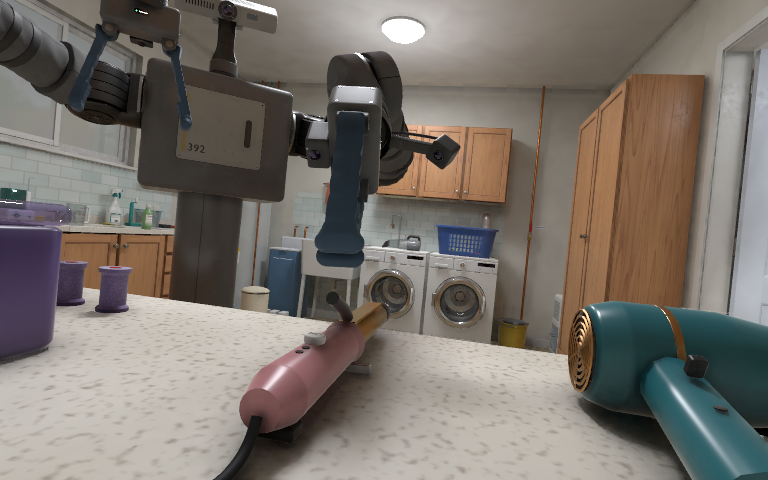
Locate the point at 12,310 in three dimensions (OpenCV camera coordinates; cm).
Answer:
(-26.0, 4.9, 28.9)

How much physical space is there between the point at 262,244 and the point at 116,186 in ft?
4.92

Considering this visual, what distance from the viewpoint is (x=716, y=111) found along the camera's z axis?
7.185 ft

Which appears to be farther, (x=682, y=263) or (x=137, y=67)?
(x=137, y=67)

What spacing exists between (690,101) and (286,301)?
359.0 cm

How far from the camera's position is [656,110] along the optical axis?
7.815 feet

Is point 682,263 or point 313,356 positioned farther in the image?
point 682,263

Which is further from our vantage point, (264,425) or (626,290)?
(626,290)

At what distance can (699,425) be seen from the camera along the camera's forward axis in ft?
0.64

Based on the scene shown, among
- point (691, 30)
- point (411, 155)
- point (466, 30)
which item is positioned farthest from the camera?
point (466, 30)

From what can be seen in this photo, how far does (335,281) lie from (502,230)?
1.80 m

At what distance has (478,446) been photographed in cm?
23.1

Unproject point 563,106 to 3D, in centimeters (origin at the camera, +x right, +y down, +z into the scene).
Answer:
(179.2, -133.3, 411.7)

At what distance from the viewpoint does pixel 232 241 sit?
100.8 centimetres

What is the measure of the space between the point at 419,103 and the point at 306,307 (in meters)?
2.52

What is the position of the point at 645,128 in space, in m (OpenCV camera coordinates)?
(1.517, -0.647, 2.393)

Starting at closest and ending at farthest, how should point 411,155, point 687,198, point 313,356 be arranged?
point 313,356 < point 411,155 < point 687,198

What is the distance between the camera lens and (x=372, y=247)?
385.1 centimetres

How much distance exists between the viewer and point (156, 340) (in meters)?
0.37

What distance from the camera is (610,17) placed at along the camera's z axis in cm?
281.5

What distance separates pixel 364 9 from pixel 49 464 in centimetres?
334.2

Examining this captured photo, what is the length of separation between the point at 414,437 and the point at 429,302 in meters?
3.54

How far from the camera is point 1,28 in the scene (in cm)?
65.3
